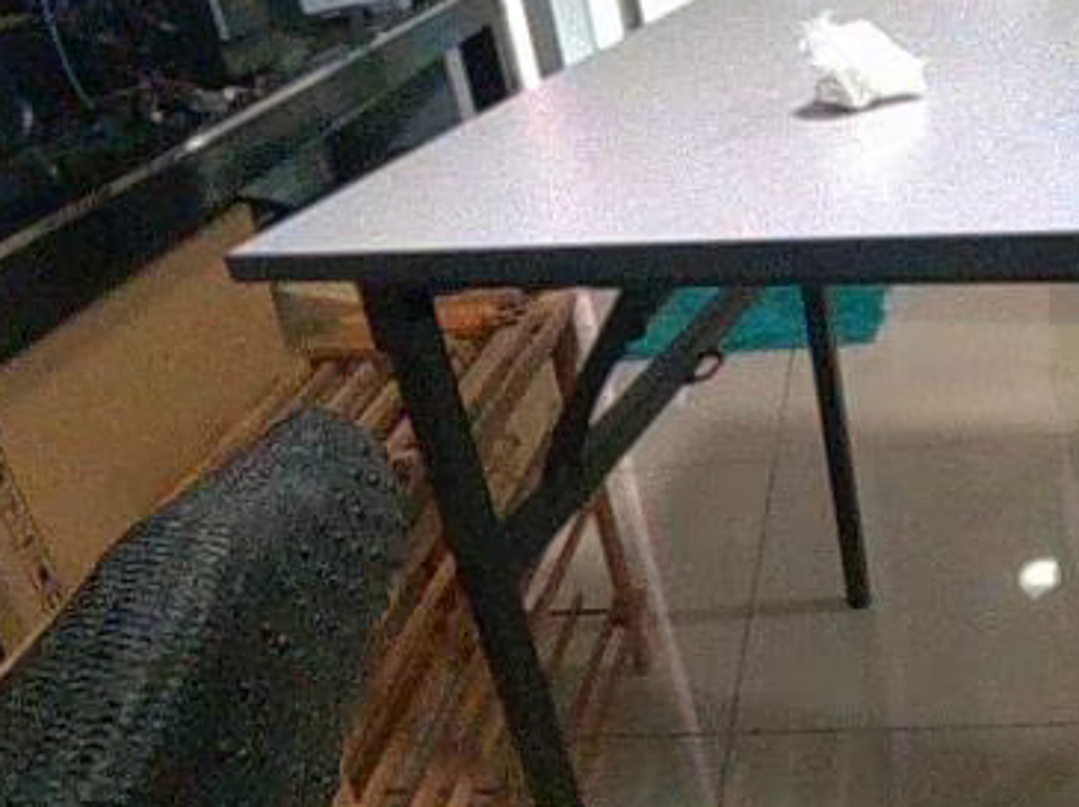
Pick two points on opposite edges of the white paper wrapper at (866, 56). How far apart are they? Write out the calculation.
Actual size ≈ 4.9 cm
Endpoints: (813, 68), (902, 48)
Apparent size = sqrt((902 - 813)^2 + (68 - 48)^2) = 91 px
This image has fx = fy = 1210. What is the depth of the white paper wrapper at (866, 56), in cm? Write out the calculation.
Distance from the camera = focal length * actual size / apparent size = 1210 * 4.9 / 91 = 65.2 cm
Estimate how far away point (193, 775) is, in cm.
6.6
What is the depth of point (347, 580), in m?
0.091
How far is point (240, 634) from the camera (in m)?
0.073
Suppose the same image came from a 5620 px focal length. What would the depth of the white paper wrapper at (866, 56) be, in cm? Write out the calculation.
Distance from the camera = focal length * actual size / apparent size = 5620 * 4.9 / 91 = 302.6 cm
